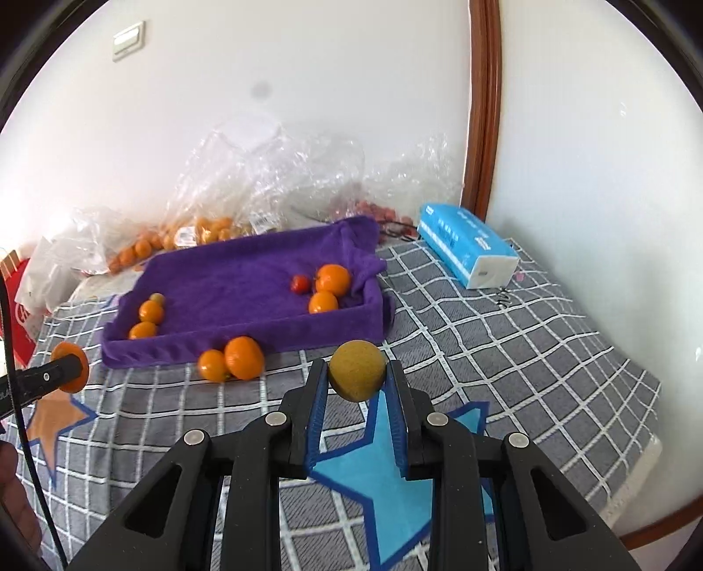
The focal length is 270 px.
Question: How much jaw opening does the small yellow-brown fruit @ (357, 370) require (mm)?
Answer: Approximately 24 mm

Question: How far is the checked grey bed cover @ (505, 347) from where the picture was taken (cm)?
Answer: Approximately 25.9 cm

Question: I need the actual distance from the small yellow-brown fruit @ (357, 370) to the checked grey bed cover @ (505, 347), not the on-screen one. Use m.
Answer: Approximately 0.223 m

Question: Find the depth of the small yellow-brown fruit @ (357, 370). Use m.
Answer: Approximately 0.105 m

